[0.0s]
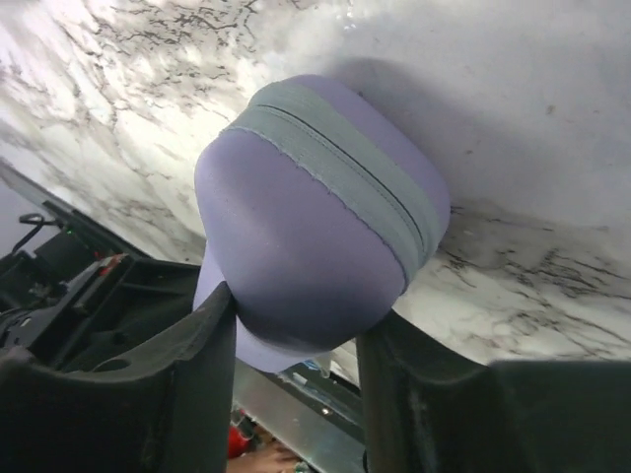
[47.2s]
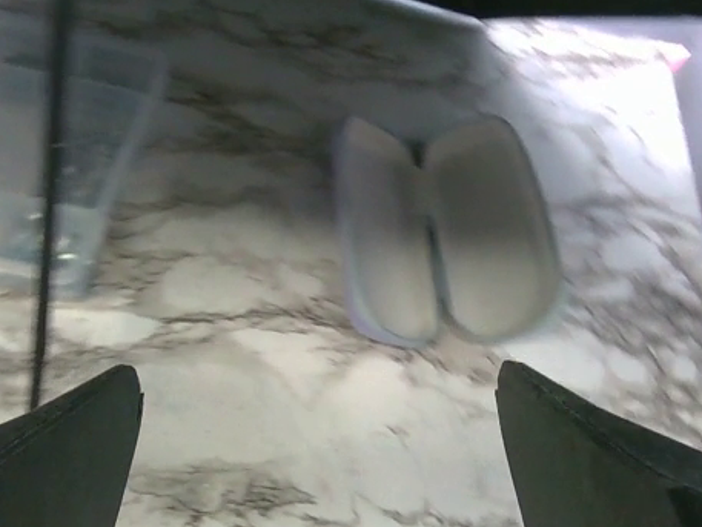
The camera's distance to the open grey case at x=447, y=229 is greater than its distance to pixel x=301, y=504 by 11.0 centimetres.
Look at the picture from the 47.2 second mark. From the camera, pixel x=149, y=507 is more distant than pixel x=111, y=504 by 20.1 centimetres.
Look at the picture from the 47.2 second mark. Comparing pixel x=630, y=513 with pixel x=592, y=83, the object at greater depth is pixel x=592, y=83.
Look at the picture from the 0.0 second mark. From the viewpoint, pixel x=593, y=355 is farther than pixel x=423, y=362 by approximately 6.1 centimetres.
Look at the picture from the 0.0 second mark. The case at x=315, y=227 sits 9.5 centimetres from the camera.
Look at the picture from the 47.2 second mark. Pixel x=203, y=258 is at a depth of 41.3 centimetres.
